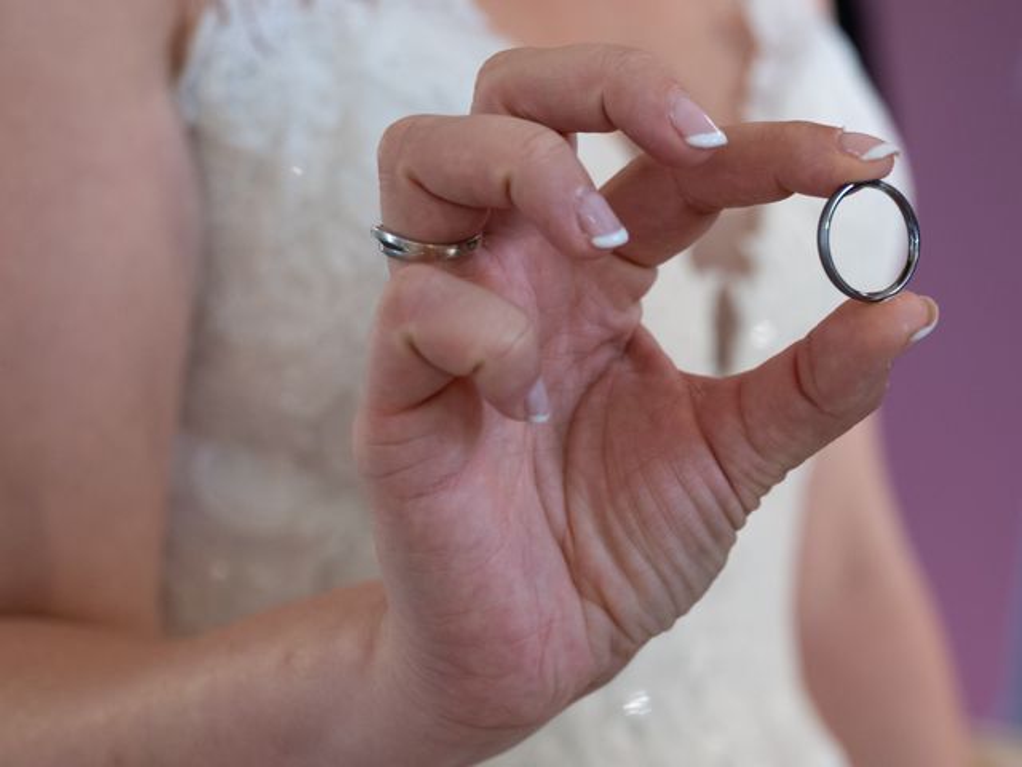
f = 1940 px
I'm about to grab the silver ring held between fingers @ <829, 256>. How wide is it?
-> 20 mm.
